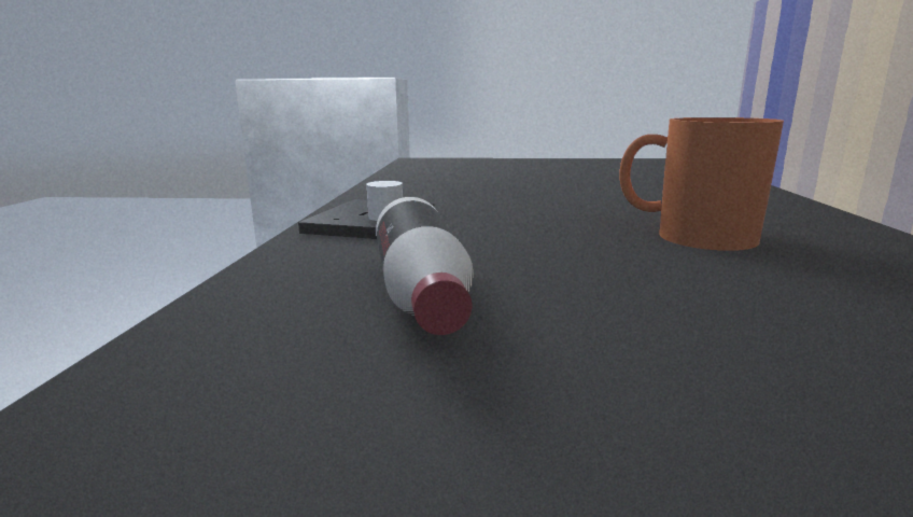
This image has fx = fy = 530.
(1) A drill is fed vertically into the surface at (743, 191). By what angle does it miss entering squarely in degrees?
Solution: roughly 89°
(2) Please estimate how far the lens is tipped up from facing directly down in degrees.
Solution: roughly 72°
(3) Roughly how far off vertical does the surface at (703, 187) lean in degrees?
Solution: roughly 1°
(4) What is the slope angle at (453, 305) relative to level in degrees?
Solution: roughly 90°
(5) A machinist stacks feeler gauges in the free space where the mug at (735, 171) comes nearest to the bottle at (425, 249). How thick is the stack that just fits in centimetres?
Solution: roughly 19.5 centimetres
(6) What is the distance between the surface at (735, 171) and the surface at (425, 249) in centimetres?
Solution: roughly 28.7 centimetres
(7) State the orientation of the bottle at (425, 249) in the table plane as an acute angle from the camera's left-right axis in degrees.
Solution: roughly 79°
